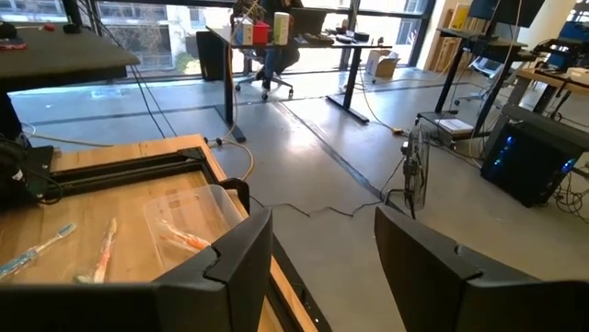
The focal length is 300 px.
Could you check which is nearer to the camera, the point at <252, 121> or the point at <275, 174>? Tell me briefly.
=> The point at <275, 174> is closest.
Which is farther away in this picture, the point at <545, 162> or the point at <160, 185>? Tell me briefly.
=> The point at <545, 162> is more distant.
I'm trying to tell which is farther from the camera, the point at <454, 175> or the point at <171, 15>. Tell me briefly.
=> I think the point at <171, 15>.
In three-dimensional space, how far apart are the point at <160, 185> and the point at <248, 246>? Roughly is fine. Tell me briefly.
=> It's about 0.7 m.
